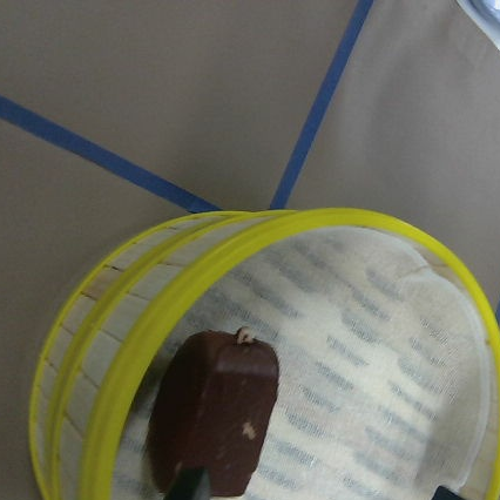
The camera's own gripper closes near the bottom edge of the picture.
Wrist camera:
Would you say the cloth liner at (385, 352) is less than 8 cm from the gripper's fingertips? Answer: no
